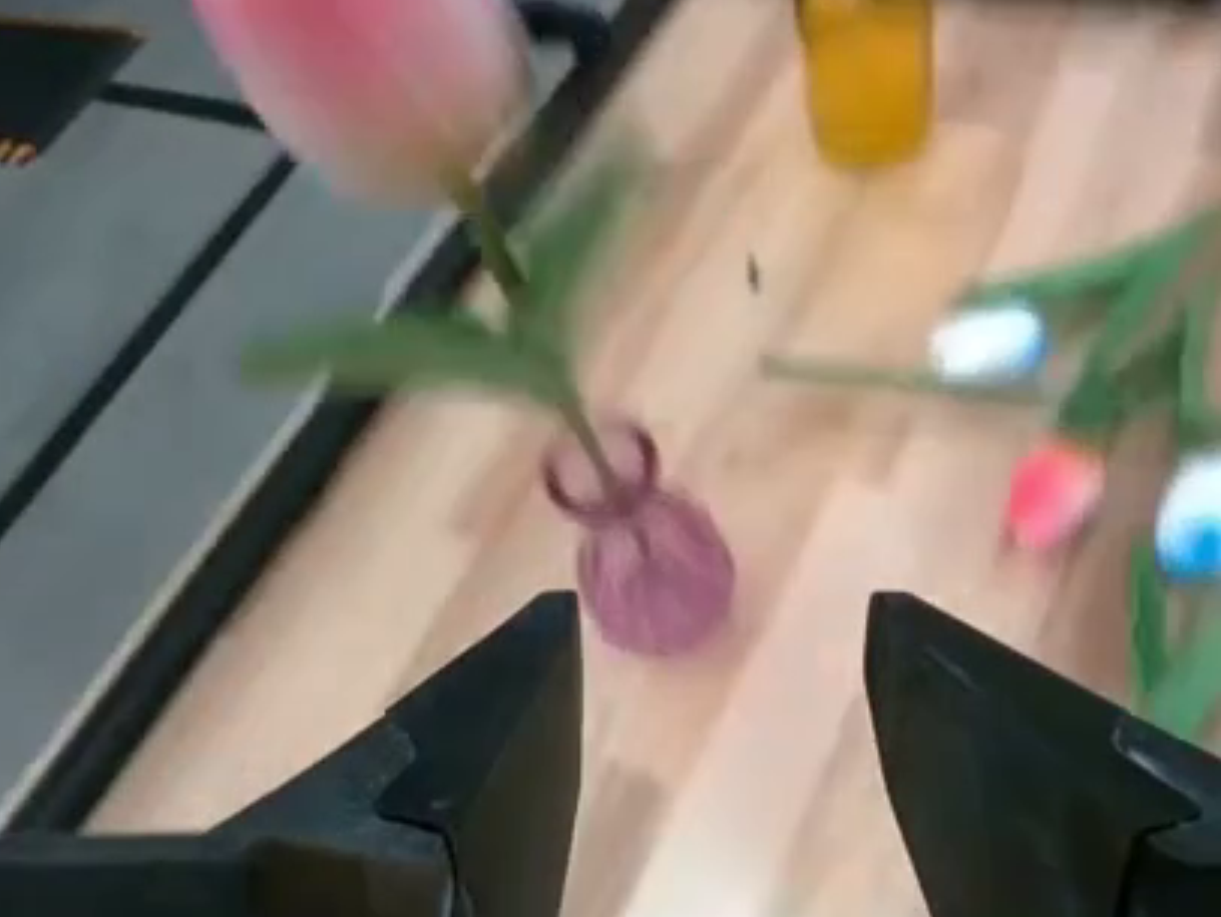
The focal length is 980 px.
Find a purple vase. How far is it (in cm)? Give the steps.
Location: (657, 557)
Endpoints: (578, 563), (708, 515)
Size in pixels = sqrt((708 - 578)**2 + (563 - 515)**2) = 139 px
Actual size ~ 5.0 cm
Distance from the camera = focal length * actual size / size in pixels = 980 * 5.0 / 139 = 35.3 cm
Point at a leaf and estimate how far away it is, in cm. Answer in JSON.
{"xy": [1210, 662], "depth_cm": 32.5}
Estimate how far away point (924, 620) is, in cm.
9.6
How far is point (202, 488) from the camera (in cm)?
167.1
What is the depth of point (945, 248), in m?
0.46
